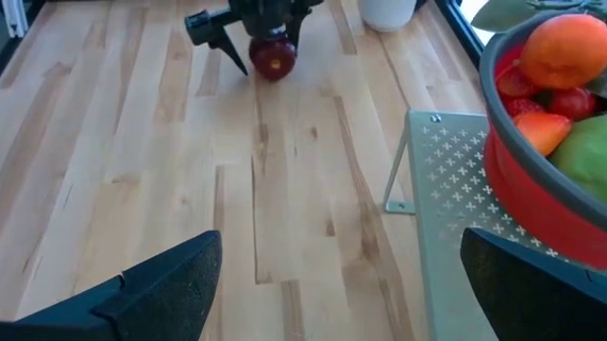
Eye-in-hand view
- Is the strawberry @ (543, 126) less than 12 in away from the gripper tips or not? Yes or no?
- Yes
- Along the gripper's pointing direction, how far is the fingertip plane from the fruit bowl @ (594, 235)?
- Around 5.9 cm
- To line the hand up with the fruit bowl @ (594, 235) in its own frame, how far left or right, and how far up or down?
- 13.0 cm right, 2.7 cm down
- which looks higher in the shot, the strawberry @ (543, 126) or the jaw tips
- The strawberry @ (543, 126)
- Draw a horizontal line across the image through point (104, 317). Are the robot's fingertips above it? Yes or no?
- Yes
